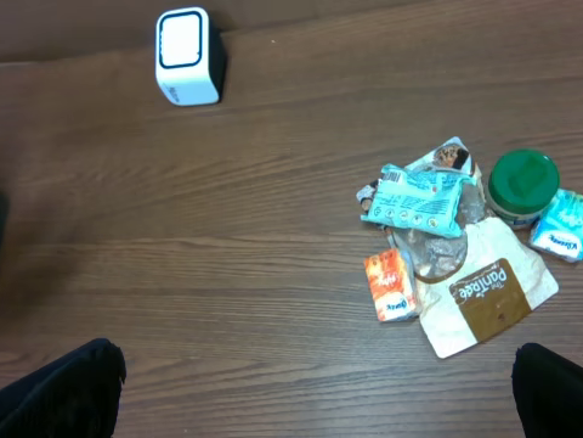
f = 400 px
**how far forward must the claw go to be level with the teal packet at (417,198)
Report lengths in centimetres. Just the number.**
35.0

**How far to the side of the end effector does the teal packet at (417,198) lie? Report lengths in centimetres. Just the number. Count left as positive.**
-10.2

**Does aligning the hand with the green-lidded jar at (525,180) involve moving right?**
yes

**Does the TCP fall short of the green-lidded jar at (525,180) after 58 cm along its heading?**
no

